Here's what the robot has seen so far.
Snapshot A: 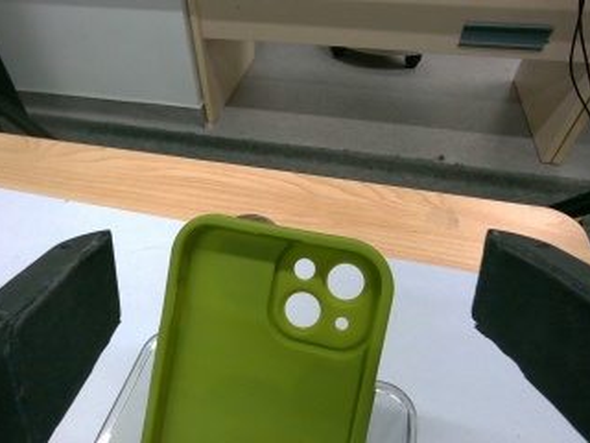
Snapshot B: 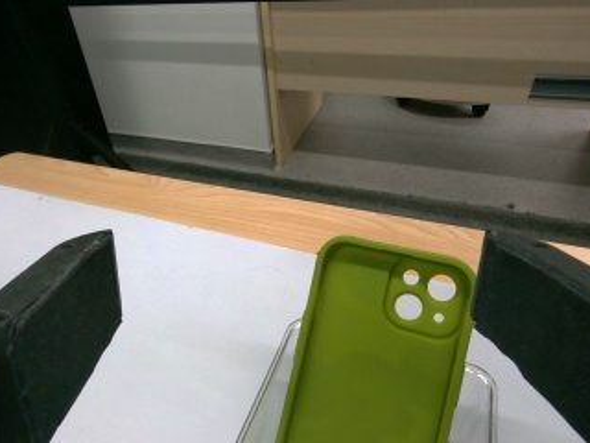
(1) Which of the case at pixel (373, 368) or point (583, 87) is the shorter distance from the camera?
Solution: The case at pixel (373, 368).
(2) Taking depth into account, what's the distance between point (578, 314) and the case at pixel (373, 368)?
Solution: 5.6 in.
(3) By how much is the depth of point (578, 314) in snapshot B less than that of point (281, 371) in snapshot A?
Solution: 2.8 in.
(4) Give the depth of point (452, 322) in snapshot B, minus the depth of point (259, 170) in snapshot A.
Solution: -6.9 in.
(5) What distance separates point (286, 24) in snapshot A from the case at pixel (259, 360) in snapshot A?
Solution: 49.0 in.
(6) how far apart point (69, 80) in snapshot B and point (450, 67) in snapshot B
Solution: 49.8 in.
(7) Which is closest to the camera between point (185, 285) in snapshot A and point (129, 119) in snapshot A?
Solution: Point (185, 285) in snapshot A.
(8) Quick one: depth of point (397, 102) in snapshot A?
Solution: 64.3 in.
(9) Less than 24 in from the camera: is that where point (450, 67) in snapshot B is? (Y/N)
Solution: N.
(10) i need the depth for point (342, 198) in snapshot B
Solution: 57.8 in.
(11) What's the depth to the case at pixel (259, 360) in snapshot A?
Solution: 5.6 in.
